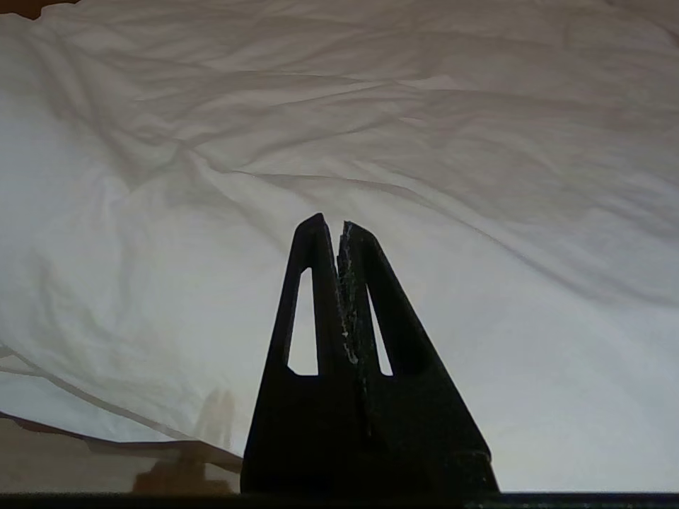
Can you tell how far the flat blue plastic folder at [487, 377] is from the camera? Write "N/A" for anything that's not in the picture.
N/A

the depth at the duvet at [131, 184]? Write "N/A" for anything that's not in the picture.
42 centimetres

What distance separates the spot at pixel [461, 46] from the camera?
82 centimetres

